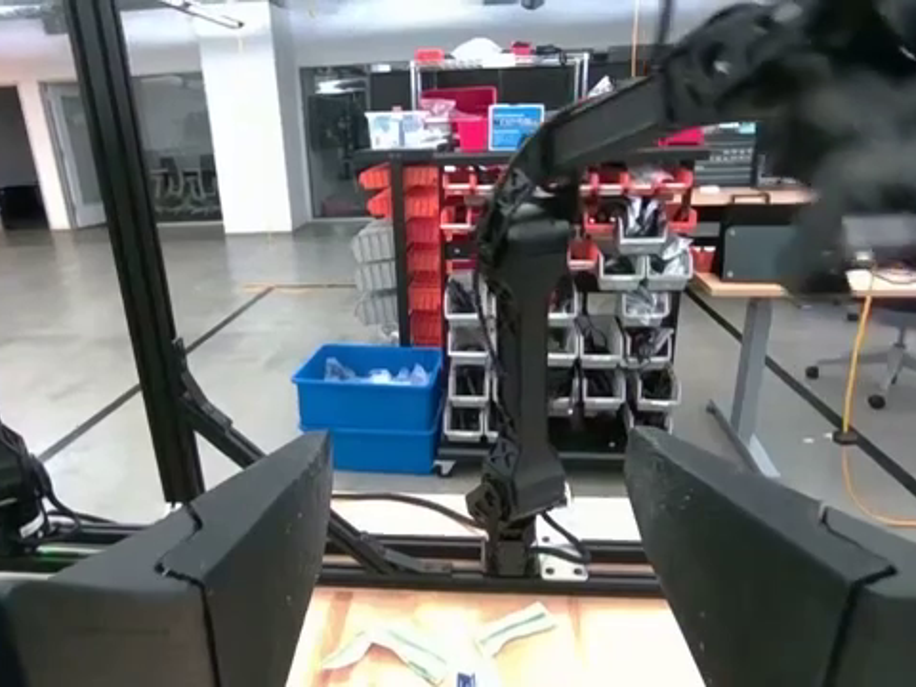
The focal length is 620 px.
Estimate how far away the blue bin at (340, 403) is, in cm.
236.7
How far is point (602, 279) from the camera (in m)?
2.119
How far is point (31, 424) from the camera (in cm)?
288.9
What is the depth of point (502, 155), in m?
2.061
